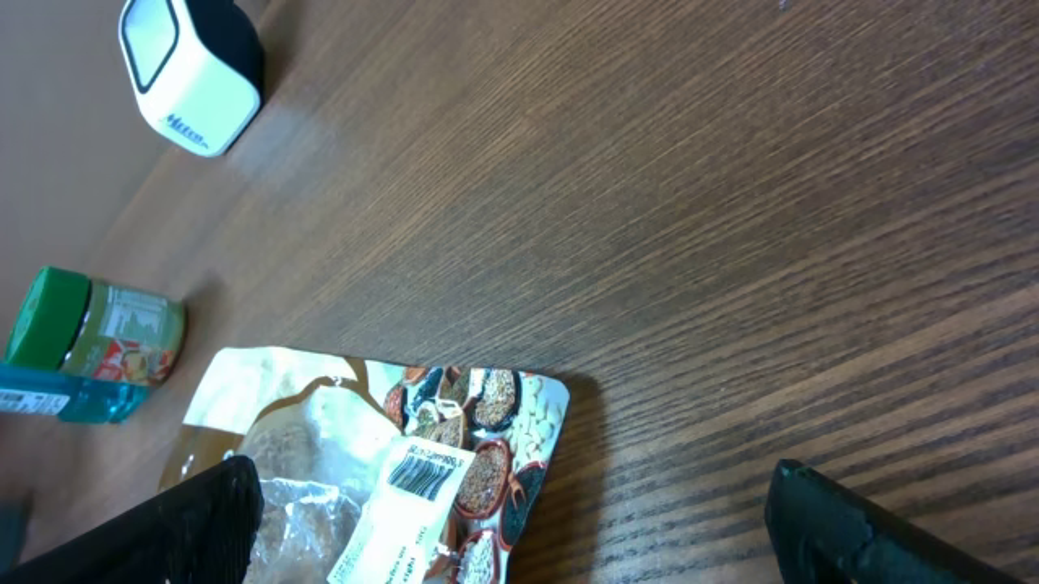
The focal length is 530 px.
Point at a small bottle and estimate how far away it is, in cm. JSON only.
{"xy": [99, 331], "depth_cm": 33.1}
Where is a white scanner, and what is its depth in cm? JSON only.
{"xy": [192, 51], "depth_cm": 37.2}
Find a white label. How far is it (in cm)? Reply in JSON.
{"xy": [387, 553], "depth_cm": 14.7}
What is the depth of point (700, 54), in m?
0.160
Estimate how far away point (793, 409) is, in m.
0.117
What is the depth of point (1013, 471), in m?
0.092
